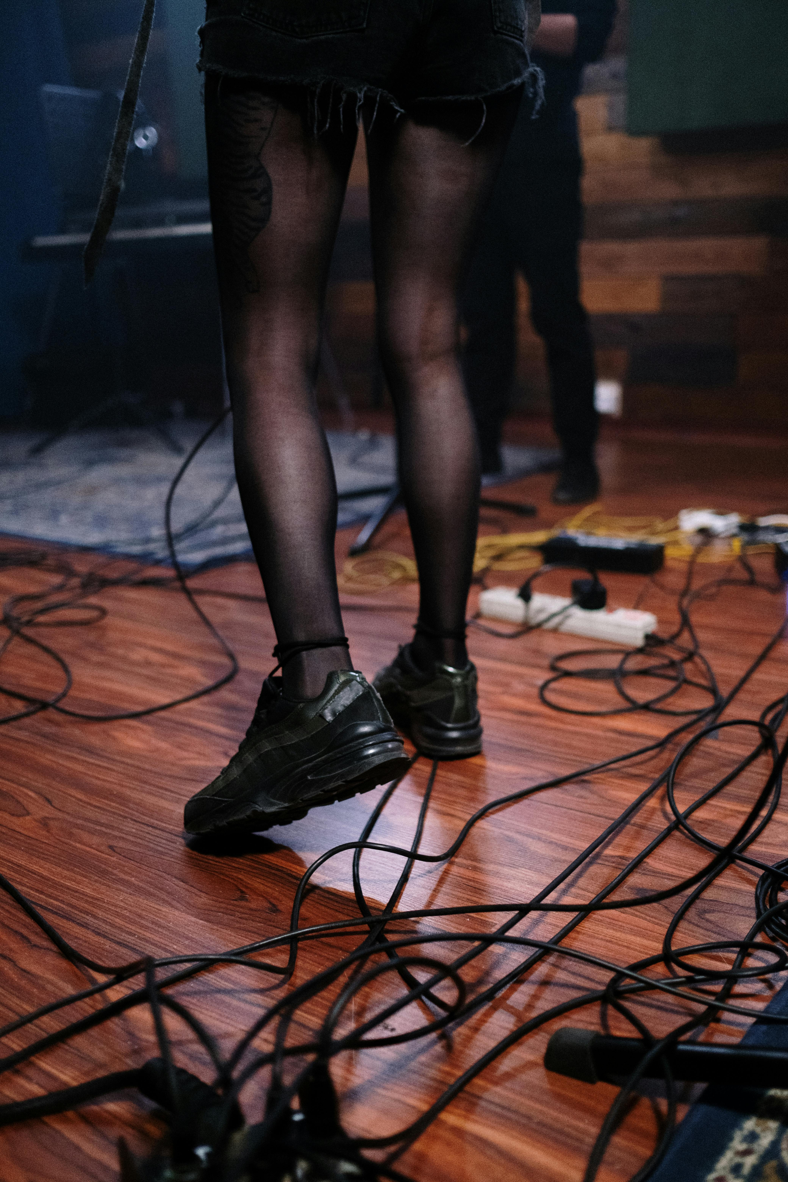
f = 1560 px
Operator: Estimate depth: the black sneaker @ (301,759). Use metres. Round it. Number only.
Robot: 1.7
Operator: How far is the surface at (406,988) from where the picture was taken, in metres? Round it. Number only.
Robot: 1.5
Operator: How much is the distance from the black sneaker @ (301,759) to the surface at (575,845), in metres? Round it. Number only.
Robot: 0.3
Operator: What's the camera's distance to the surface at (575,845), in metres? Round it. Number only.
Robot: 1.7
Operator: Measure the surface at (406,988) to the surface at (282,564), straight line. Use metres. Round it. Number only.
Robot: 0.5
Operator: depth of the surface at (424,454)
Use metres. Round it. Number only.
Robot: 1.9
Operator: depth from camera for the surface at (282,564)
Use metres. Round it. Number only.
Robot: 1.7
